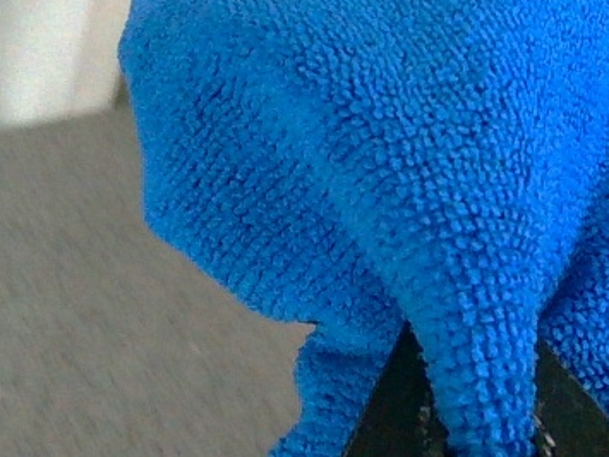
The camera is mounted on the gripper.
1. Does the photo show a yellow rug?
No
